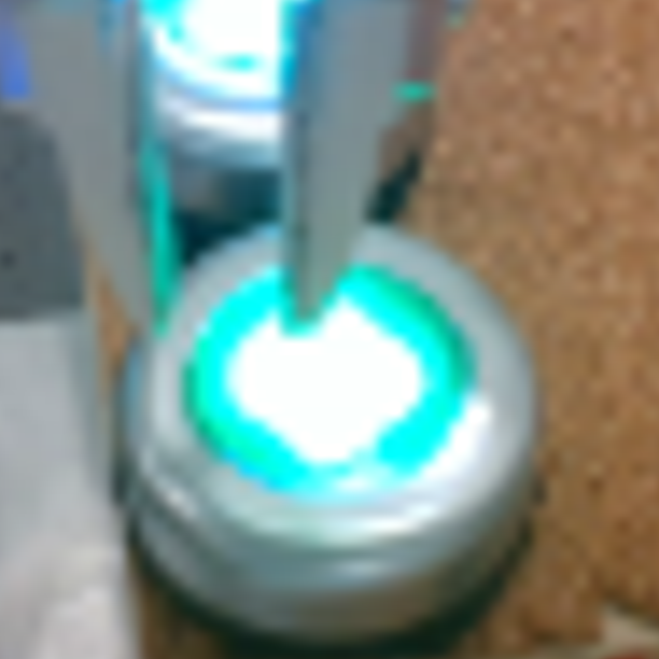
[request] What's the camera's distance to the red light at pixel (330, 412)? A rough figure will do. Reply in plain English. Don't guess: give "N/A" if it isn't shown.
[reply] N/A
[request] Does the spot at pixel (217, 315) fall at a range of less than 10cm from the camera? Yes or no?
[reply] No.
[request] Work out how far the green led light at pixel (329, 371) is from the camera's viewpoint. A rough figure will do. Reply in plain English. Don't guess: give "N/A" if it isn't shown.
[reply] About 23cm from the camera.
[request] Tell me the distance from the viewpoint to the spot at pixel (189, 567). A rough figure will do. Reply in plain English.
[reply] Roughly 23cm from the viewpoint.
